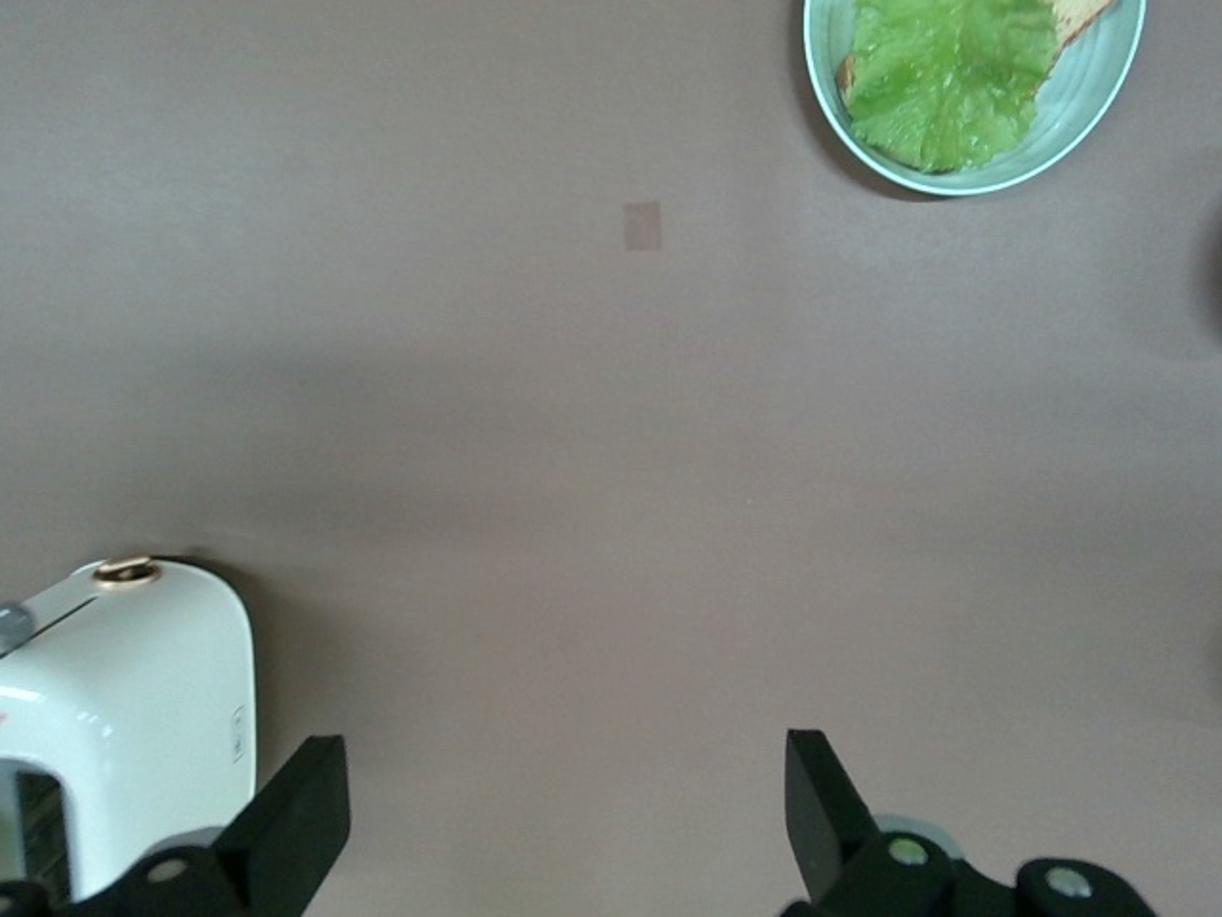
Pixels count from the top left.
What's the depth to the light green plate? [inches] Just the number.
17.2
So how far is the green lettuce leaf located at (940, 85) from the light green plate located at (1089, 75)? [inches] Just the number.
3.9
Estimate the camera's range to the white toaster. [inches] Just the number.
16.3
